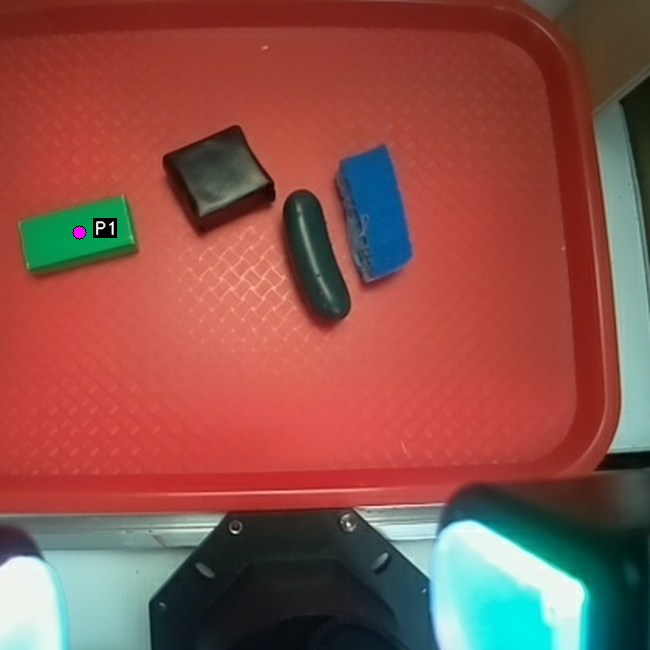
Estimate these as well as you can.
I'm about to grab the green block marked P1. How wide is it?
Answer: I'd put it at 3.2 centimetres.
